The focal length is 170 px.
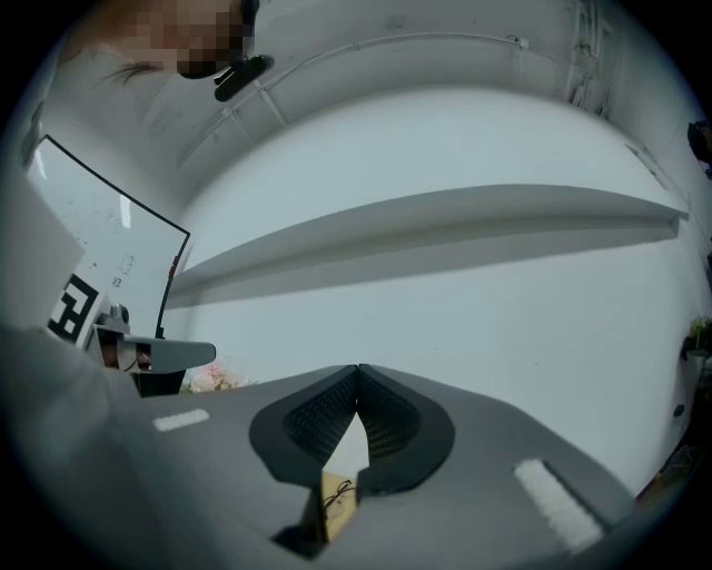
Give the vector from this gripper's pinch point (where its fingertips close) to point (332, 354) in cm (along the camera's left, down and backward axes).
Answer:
(7.1, 15.6, -34.9)

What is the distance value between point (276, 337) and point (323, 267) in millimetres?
294

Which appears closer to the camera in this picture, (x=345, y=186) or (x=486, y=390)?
(x=486, y=390)

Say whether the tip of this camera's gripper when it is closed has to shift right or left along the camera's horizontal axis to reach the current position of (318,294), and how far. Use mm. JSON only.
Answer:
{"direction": "left", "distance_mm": 125}

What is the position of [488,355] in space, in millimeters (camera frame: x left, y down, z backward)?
(-318, 182, -332)

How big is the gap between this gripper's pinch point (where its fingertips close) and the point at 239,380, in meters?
0.294

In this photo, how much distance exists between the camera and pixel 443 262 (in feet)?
1.490

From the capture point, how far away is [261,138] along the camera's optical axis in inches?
50.34

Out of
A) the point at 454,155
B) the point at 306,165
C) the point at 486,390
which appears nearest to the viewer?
the point at 486,390

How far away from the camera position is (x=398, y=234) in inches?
20.63

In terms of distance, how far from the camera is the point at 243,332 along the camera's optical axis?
586 millimetres

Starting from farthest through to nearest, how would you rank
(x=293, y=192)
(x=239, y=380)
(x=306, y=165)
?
(x=306, y=165) → (x=293, y=192) → (x=239, y=380)

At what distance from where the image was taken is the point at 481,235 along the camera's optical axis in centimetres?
44.3

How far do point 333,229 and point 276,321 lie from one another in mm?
373

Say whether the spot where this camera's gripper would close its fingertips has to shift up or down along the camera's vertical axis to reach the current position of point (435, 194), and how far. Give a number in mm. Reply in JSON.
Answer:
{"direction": "up", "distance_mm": 271}

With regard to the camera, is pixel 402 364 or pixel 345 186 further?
pixel 345 186

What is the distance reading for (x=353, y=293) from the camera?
1.657 ft

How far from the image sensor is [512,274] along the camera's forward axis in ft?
1.234

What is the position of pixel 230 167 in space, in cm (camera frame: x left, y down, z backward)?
(126.3, -112.3, -122.4)

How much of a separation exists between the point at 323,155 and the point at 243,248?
1.659 ft

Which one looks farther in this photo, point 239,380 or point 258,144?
point 258,144

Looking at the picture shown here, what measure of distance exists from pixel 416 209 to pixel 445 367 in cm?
41.4

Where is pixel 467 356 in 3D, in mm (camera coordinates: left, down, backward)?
(-266, 184, -349)

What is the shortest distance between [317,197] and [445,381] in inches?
24.50

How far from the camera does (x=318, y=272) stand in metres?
0.572

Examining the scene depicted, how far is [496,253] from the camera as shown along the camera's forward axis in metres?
0.410

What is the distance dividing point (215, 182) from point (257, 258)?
1513 millimetres
